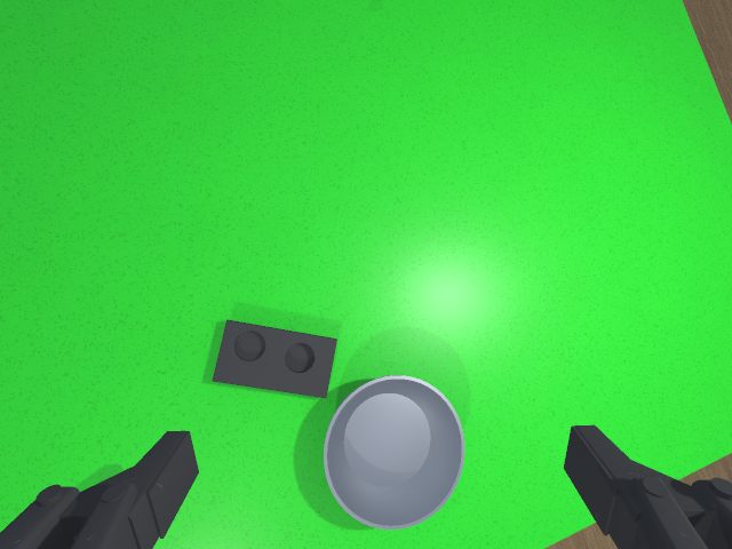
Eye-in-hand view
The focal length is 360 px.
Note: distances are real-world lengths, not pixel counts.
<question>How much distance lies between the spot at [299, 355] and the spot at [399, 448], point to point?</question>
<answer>11.7 cm</answer>
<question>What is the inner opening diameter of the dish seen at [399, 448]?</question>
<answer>10.8 cm</answer>
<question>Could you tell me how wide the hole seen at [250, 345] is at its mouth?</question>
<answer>2.4 cm</answer>
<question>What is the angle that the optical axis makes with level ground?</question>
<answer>77 degrees</answer>
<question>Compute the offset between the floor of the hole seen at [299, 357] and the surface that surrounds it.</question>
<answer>0.8 cm</answer>
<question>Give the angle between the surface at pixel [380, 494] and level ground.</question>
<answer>47 degrees</answer>
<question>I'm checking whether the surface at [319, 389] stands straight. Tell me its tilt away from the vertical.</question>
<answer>90 degrees</answer>
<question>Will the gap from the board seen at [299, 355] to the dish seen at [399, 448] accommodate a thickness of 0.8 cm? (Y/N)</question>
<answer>Y</answer>
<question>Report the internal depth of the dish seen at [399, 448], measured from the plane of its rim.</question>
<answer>2.8 cm</answer>
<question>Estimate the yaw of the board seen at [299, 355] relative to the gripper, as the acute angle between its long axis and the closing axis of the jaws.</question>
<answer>11 degrees</answer>
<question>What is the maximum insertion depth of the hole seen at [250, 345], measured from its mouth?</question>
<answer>0.6 cm</answer>
